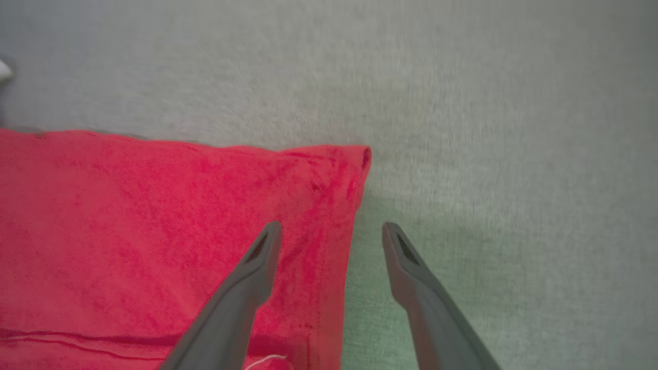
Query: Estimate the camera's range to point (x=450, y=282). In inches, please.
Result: In camera coordinates, point (x=450, y=282) has a depth of 5.3 in.
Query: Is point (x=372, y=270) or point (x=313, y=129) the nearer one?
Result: Looking at point (x=372, y=270) and point (x=313, y=129), what sits nearer the lens is point (x=372, y=270).
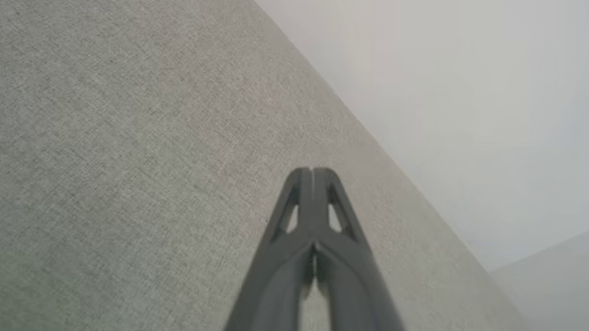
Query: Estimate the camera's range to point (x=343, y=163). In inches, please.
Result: In camera coordinates, point (x=343, y=163) has a depth of 15.2 in.
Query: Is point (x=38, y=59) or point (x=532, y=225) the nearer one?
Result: Looking at point (x=38, y=59) and point (x=532, y=225), what sits nearer the lens is point (x=38, y=59).
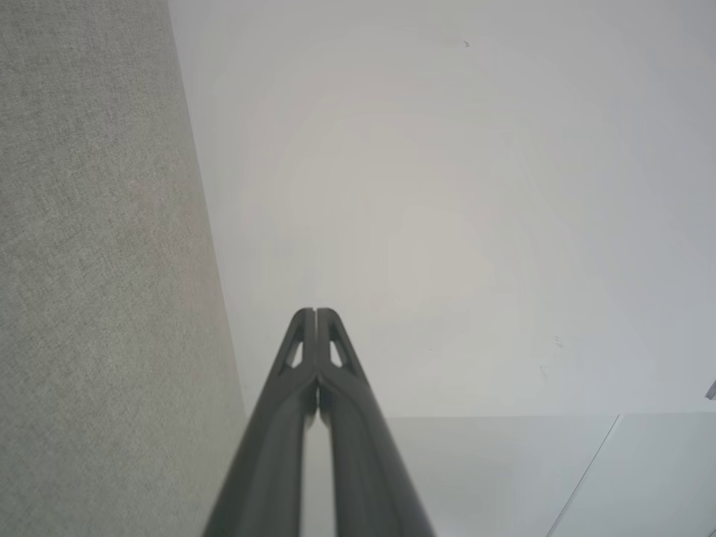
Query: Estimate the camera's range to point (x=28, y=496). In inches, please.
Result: In camera coordinates, point (x=28, y=496) has a depth of 5.5 in.
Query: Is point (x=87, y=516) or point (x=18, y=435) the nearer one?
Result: Looking at point (x=87, y=516) and point (x=18, y=435), what sits nearer the lens is point (x=18, y=435).
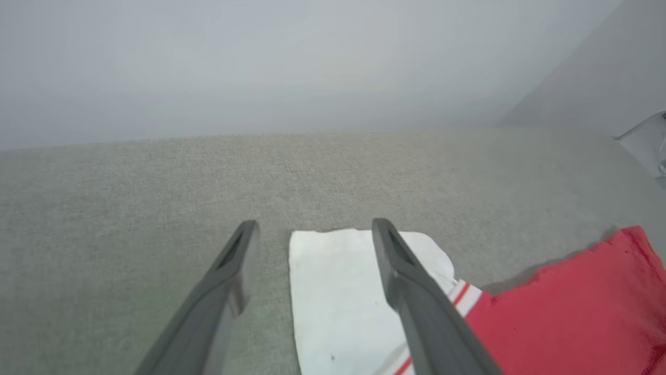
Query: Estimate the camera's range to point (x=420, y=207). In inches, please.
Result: In camera coordinates, point (x=420, y=207) has a depth of 11.7 in.
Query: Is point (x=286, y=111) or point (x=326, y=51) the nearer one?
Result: Looking at point (x=286, y=111) and point (x=326, y=51), what sits nearer the lens is point (x=326, y=51).
